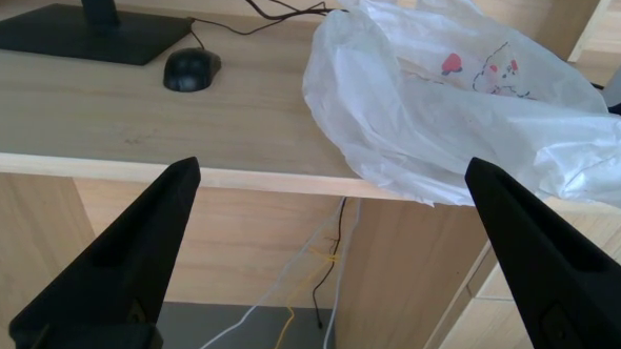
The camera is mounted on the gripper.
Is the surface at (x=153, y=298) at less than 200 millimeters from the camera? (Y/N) Y.
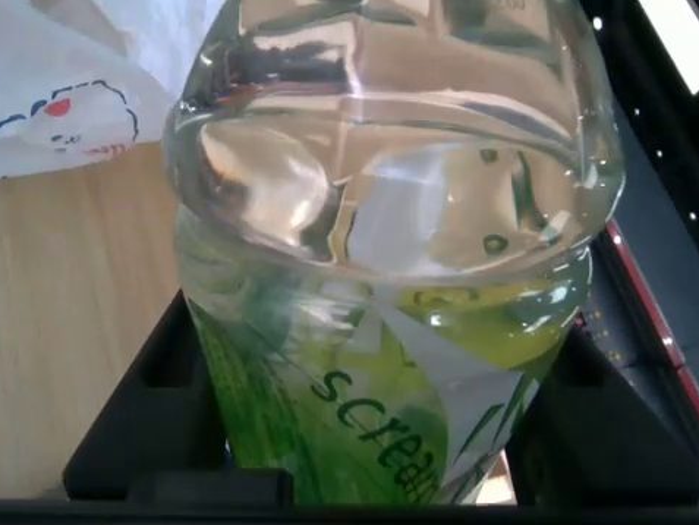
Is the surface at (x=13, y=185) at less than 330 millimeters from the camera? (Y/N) Y.
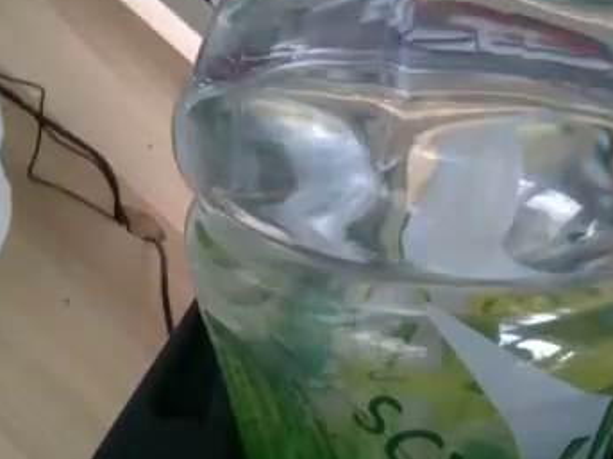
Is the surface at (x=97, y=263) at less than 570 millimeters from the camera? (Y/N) Y.
